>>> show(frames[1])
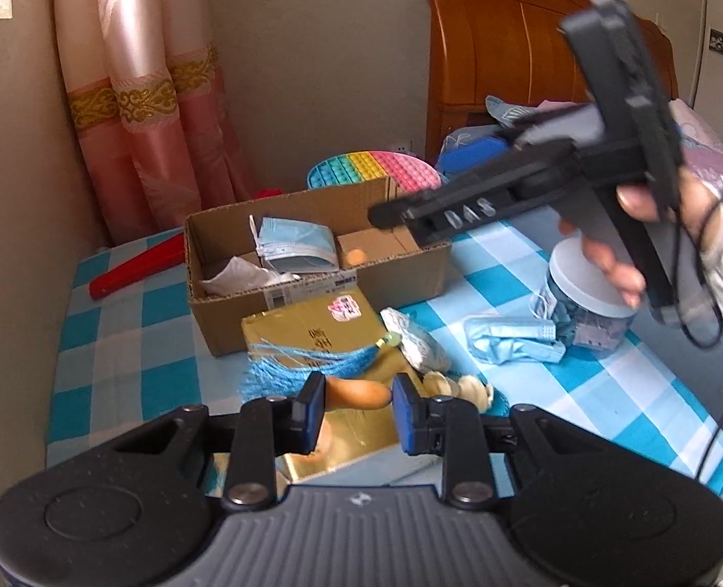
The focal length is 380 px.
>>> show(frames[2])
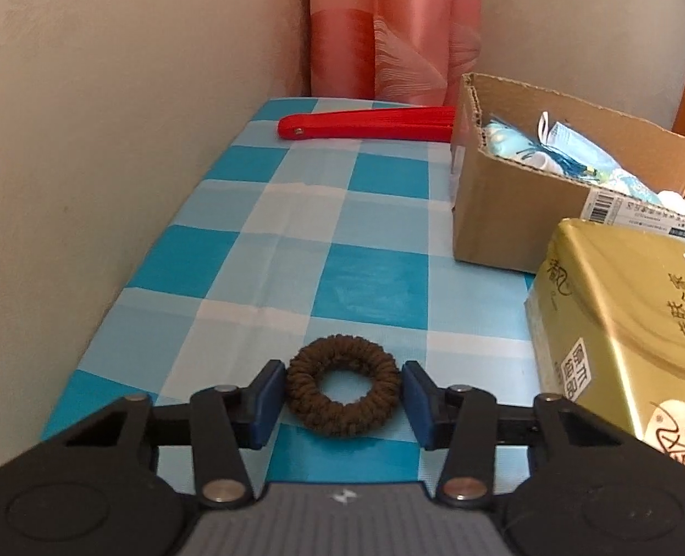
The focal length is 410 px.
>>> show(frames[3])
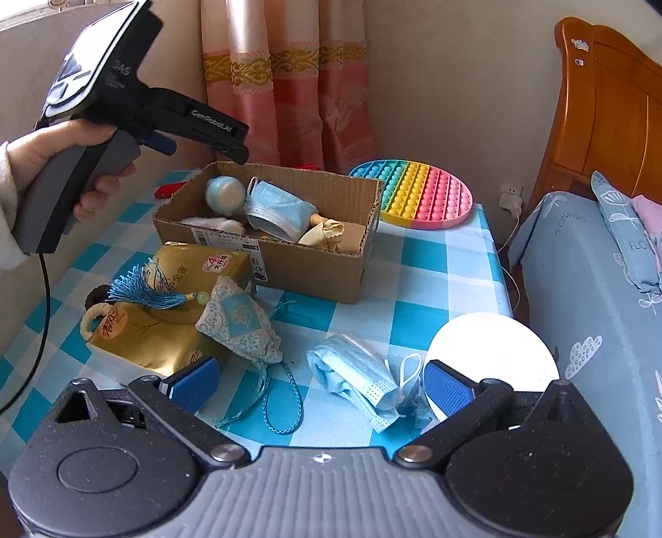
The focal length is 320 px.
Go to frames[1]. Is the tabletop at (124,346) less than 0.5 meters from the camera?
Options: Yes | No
Yes
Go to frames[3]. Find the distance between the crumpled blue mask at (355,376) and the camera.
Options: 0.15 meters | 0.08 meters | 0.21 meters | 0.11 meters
0.21 meters
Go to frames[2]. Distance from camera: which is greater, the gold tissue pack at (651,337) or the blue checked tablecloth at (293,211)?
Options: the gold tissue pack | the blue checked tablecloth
the blue checked tablecloth
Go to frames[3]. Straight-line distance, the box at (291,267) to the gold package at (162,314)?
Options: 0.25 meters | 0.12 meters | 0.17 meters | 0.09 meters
0.12 meters
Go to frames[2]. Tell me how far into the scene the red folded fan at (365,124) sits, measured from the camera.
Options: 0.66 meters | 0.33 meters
0.33 meters
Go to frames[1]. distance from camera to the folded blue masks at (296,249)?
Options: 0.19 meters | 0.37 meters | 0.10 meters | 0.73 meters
0.37 meters
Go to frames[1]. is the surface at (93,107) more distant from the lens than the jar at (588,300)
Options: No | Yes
Yes
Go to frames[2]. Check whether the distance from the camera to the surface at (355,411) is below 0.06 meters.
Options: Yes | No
No
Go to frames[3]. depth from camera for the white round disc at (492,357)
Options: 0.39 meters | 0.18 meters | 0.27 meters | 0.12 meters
0.18 meters
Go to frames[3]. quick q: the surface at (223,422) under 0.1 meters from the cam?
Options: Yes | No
No
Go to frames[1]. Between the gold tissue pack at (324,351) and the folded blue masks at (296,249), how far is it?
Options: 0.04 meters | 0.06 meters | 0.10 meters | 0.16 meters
0.16 meters
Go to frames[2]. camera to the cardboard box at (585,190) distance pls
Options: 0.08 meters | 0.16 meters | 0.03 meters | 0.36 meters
0.16 meters
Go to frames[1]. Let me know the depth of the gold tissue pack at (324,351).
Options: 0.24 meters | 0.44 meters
0.24 meters
